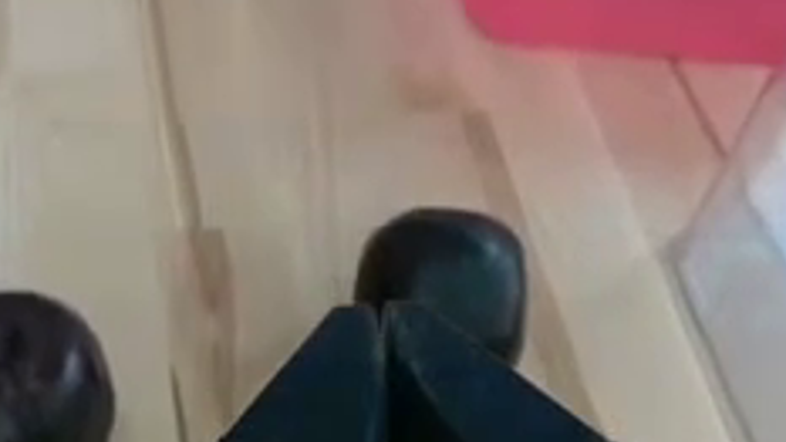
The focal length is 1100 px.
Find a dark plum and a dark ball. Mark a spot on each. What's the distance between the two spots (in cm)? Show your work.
Dark plum: at (1, 399), depth: about 26.6 cm
Dark ball: at (443, 268), depth: about 31.0 cm
Offset across the image: about 11.6 cm
Depth offset = 31.0 - 26.6 = 4.4 cm
Straight-line distance = sqrt(offset across the image^2 + depth offset^2) = sqrt(11.6^2 + 4.4^2) = 12.4 cm
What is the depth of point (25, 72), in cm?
39.4
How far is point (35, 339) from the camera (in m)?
0.277
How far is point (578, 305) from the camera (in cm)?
37.3
